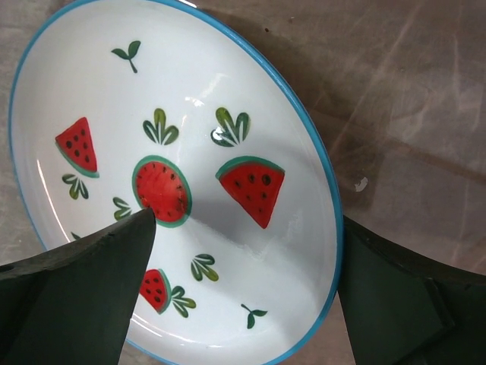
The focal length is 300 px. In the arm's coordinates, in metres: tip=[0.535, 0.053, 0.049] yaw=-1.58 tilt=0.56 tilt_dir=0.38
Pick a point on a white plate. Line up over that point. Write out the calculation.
White plate: pixel (247, 285)
Spot straight below the gripper: (240, 214)
Gap right in the image ~ 0.003 m
Gap up in the image ~ -0.041 m
Image right, in the arm's axes = (cos(yaw), sin(yaw)) = (cos(-1.58), sin(-1.58)) = (-0.009, -1.000)
Image up, in the arm's axes = (-sin(yaw), cos(yaw)) = (1.000, -0.009)
Move = gap right * image right + gap up * image up = 0.003 * (-0.009, -1.000) + (-0.041) * (1.000, -0.009) = (-0.041, -0.003) m
New position = tip + move = (0.535, 0.053) + (-0.041, -0.003) = (0.494, 0.050) m
Distance to move = sqrt((-0.041)**2 + (-0.003)**2) = 0.041 m
Already lined up (within 0.02 m)? 0.041 >= 0.02, so no
